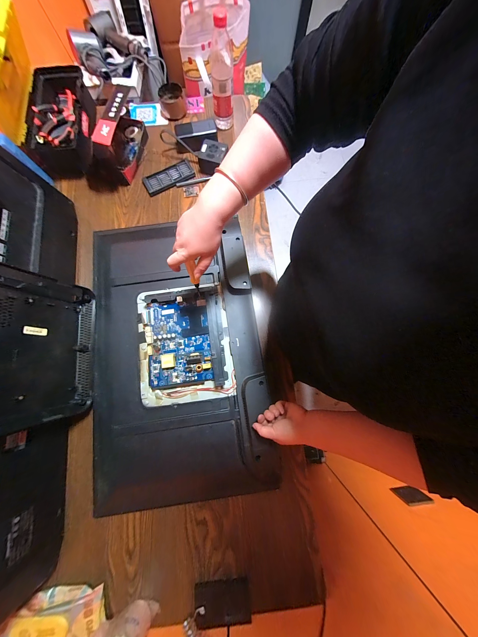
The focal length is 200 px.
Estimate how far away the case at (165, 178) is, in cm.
62.4
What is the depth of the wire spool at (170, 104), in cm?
65.6
